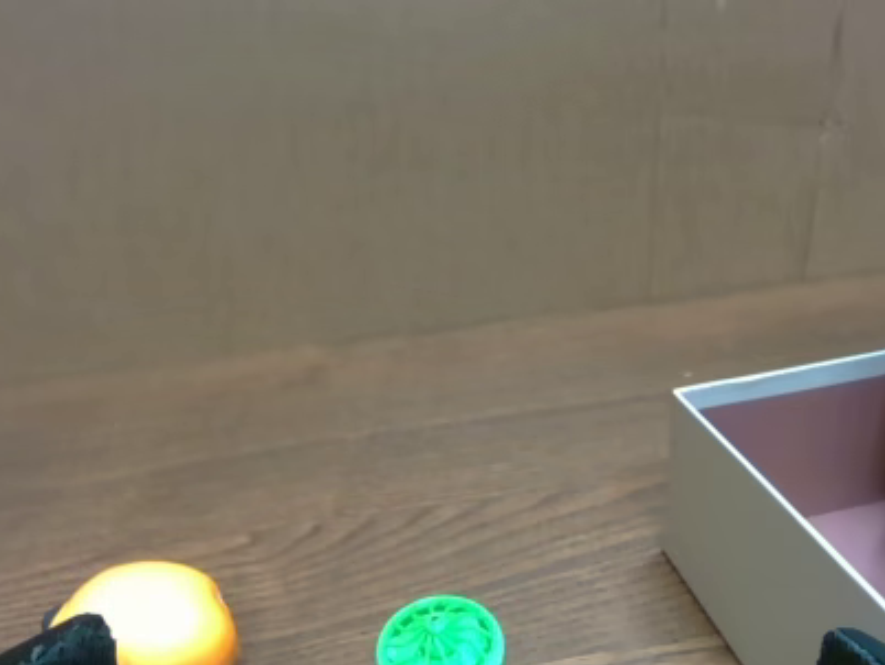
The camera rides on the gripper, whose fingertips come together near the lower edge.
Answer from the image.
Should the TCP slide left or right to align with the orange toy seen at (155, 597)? Left
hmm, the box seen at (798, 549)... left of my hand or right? Right
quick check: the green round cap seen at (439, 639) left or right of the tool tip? Left
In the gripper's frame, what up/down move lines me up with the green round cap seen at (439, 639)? Down: 14 centimeters
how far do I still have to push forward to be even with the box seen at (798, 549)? 12 centimeters
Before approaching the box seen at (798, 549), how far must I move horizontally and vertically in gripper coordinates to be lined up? Right: 11 centimeters, down: 7 centimeters
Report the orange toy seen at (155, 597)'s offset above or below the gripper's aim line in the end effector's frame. Down: 12 centimeters
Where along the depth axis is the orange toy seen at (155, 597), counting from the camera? 27 centimeters
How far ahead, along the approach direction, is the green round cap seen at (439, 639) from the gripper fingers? 14 centimeters
